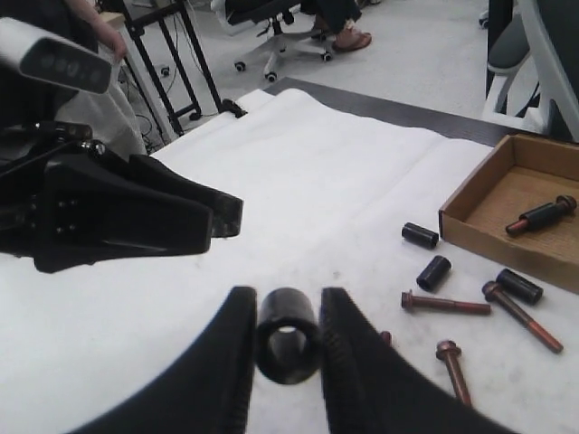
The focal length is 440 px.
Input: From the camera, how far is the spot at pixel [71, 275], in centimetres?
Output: Roughly 56.0 centimetres.
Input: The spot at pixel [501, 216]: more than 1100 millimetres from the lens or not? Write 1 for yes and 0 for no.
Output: 0
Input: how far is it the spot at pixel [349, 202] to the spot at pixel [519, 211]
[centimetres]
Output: Roughly 18.4 centimetres.
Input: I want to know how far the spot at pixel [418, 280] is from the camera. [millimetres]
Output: Roughly 420 millimetres.
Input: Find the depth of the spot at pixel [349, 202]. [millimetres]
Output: Roughly 545 millimetres.
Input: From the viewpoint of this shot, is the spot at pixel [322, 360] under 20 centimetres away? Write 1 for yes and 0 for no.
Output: 1
